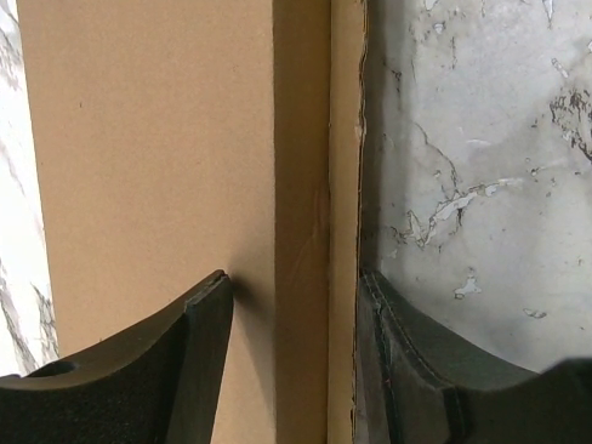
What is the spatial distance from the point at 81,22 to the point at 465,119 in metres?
0.135

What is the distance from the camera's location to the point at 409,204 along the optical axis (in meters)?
0.146

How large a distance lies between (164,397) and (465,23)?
11.7cm

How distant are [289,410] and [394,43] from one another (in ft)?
0.394

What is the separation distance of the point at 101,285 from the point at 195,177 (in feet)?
0.243

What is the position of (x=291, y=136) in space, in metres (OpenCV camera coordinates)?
(-0.001, -0.024, 0.137)

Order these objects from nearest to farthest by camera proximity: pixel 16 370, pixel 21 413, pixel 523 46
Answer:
pixel 21 413 → pixel 523 46 → pixel 16 370

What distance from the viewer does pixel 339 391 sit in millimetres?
162

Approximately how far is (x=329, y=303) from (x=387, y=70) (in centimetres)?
7.7

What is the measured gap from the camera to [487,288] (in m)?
0.136

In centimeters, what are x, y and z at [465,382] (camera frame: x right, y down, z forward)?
(2.3, 2.2, 6.3)

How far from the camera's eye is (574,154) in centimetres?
11.7

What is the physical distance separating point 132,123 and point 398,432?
130 millimetres

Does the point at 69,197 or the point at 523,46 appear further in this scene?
the point at 69,197

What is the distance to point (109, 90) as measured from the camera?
0.550ft

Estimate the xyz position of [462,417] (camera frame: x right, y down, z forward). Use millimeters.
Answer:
(17, 20, 48)

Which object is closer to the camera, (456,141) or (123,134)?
(456,141)

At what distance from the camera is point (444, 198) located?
13.9 cm

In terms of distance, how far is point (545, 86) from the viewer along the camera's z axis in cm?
11.8

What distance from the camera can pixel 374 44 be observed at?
0.143 meters

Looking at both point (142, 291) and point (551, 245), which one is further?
point (142, 291)

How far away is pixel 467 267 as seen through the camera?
0.138 meters

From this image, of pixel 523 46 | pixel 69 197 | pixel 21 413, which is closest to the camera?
pixel 21 413
